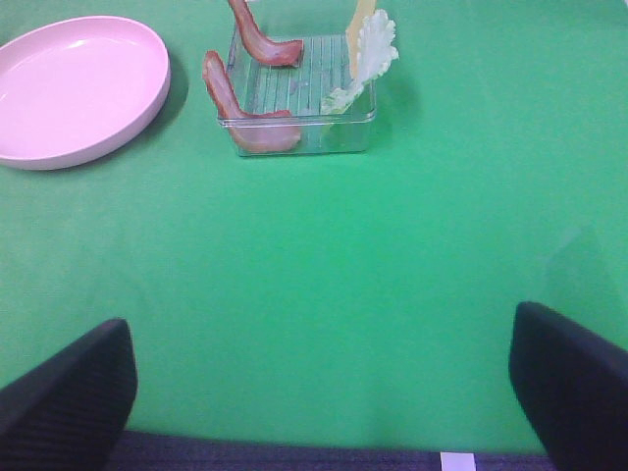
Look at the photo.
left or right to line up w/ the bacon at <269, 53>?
Left, that's it.
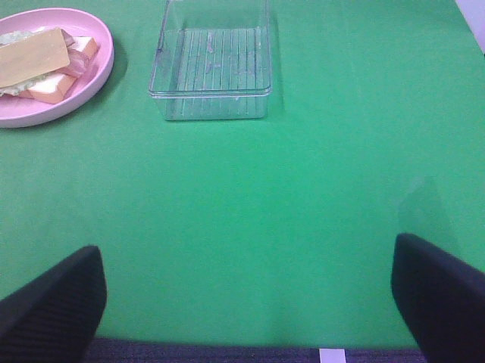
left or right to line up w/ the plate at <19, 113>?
Left, that's it.
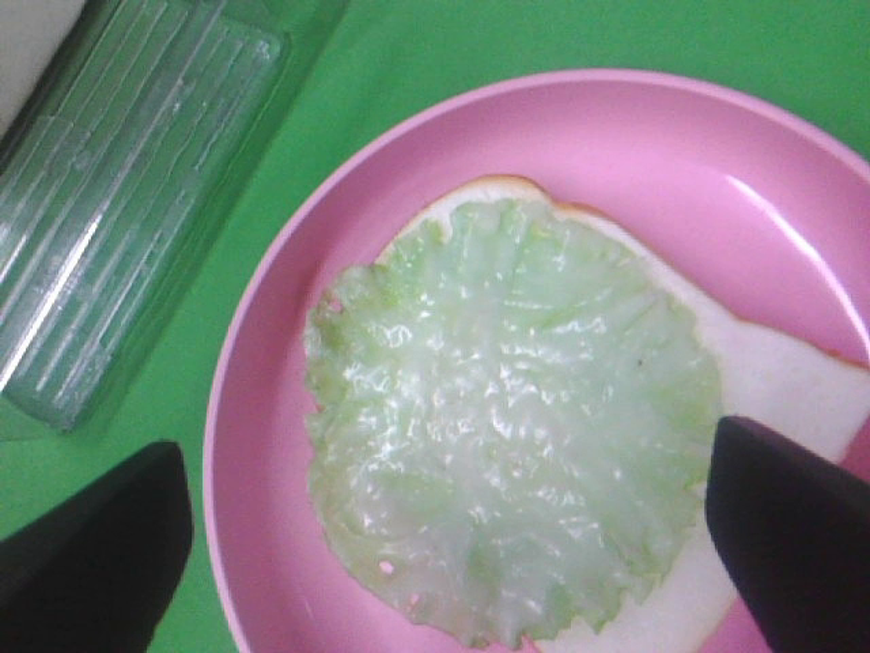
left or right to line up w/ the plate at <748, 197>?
Right, that's it.
